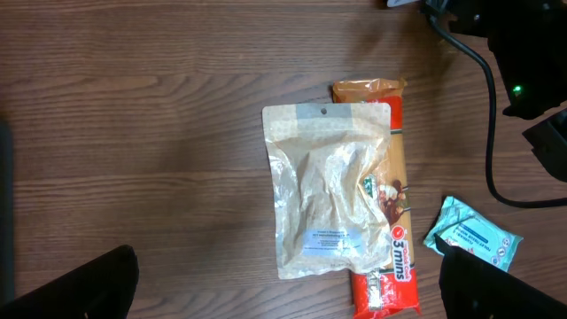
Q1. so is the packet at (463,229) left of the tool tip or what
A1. no

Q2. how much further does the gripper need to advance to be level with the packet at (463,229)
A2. around 0.244 meters

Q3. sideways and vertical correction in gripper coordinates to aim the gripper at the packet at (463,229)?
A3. 0.249 meters right / 0.188 meters down

